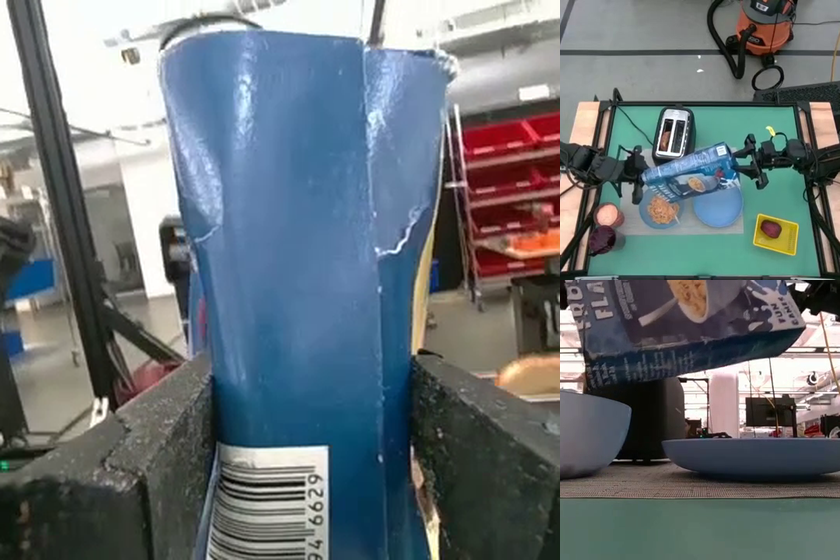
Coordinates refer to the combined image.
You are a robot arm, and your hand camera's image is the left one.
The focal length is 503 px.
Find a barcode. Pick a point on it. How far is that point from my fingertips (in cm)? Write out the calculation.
Where the fingertips would meet: pixel (308, 368), depth ≈ 10.9 cm
Barcode: pixel (274, 498), depth ≈ 8.9 cm
Ahead = object depth - fingertip depth = 8.9 - 10.9 = -2.0 cm
Right of the fingertips ≈ -0.8 cm
Down from the fingertips ≈ 2.0 cm
Total distance = sqrt(ahead^2 + right^2 + down^2) = sqrt((-2.0)^2 + (-0.8)^2 + 2.0^2) = 2.9 cm
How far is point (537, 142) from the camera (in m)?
3.59
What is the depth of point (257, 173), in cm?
8.2
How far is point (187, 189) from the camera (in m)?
0.09
